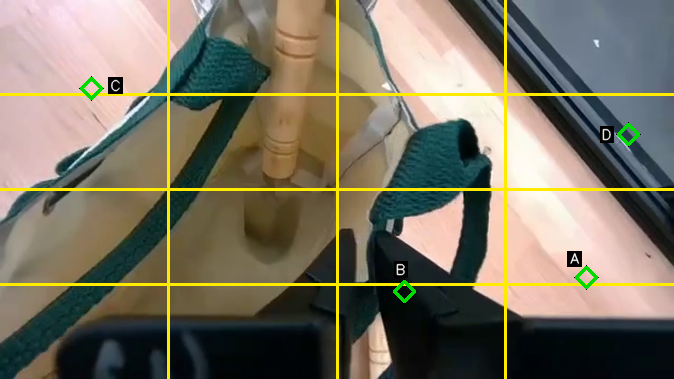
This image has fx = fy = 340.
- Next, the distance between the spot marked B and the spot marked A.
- around 11.7 inches
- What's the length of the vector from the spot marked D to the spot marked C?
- around 18.0 inches
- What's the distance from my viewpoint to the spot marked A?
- around 11.4 inches
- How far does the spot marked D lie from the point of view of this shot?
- around 12.7 inches
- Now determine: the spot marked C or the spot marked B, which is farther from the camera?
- the spot marked C
